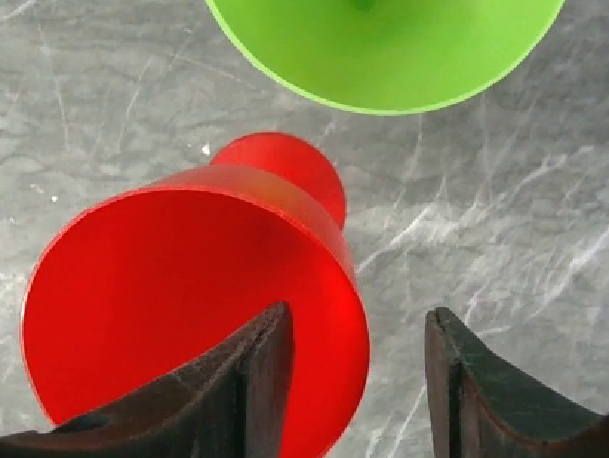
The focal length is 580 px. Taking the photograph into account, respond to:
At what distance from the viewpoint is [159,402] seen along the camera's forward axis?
0.084 meters

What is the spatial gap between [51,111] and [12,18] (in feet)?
0.143

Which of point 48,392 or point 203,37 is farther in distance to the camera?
point 203,37

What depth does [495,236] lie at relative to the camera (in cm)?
30.4

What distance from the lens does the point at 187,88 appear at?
11.49 inches

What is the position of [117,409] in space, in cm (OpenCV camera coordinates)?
(-2.5, 2.5, 8.2)

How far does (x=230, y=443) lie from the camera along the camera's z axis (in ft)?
0.276

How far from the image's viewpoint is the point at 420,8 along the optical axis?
0.207 m

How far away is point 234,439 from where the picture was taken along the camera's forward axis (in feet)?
0.282

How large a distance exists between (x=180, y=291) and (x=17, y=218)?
0.155m

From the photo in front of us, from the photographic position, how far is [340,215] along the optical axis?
11.62 inches

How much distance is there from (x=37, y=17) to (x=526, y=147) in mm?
243

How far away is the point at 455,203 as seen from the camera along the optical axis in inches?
11.82

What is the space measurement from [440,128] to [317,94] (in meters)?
0.176

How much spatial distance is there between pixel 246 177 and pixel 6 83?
0.636ft

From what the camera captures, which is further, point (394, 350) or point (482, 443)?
point (394, 350)

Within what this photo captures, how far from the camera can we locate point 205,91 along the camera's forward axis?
29.2 cm

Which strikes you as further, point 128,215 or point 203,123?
point 203,123

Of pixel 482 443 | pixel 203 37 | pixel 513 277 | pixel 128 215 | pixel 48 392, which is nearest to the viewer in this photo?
pixel 482 443

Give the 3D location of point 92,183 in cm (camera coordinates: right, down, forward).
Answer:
(-10.4, -2.3, 30.5)

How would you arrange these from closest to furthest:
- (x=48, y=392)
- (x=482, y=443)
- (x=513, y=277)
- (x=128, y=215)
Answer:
(x=482, y=443) → (x=48, y=392) → (x=128, y=215) → (x=513, y=277)

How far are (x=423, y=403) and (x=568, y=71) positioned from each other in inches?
7.79

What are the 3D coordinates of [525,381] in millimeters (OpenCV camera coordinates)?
(35, 25, 89)
